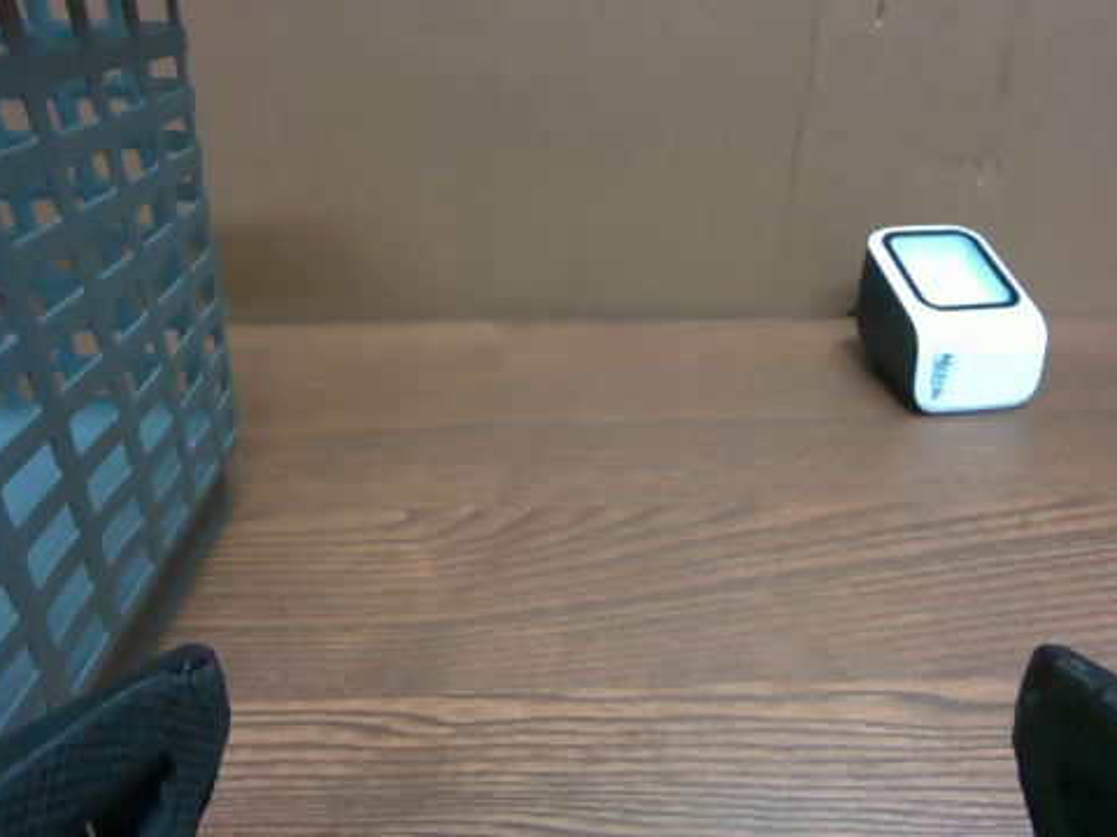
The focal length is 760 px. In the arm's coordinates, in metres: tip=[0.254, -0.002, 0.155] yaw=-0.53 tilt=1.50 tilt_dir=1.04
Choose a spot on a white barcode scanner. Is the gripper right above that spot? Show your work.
White barcode scanner: pixel (955, 335)
Where the gripper would land: below the image
Offset right in the image ≈ 0.214 m
Offset up in the image ≈ 0.359 m
Image right, in the arm's axes = (cos(yaw), sin(yaw)) = (cos(-0.53), sin(-0.53)) = (0.863, -0.506)
Image up, in the arm's axes = (-sin(yaw), cos(yaw)) = (0.506, 0.863)
Move = offset right · image right + offset up · image up = 0.214 · (0.863, -0.506) + 0.359 · (0.506, 0.863) = (0.366, 0.202) m
Goal = tip + move = (0.254, -0.002) + (0.366, 0.202) = (0.620, 0.200) m
Distance to move = √(0.366² + 0.202²) = 0.418 m
Lined up (within 0.02 m)? 0.418 ≥ 0.02, so no
